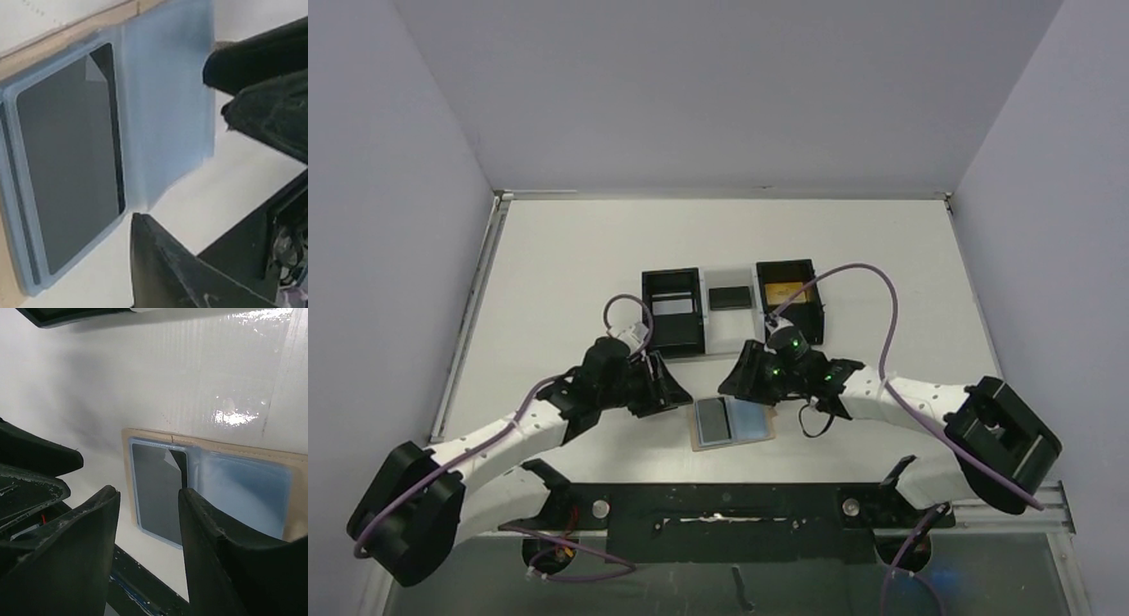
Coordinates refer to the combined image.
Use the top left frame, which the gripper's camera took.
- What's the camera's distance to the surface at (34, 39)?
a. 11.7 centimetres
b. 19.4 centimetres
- b
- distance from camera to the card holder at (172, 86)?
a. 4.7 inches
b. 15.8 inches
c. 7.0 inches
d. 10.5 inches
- d
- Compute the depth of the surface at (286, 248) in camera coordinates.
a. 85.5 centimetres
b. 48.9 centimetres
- b
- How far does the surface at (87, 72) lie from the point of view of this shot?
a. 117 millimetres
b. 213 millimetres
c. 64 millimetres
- b
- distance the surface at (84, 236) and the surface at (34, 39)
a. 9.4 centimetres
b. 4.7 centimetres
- a
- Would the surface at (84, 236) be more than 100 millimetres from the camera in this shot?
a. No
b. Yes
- b
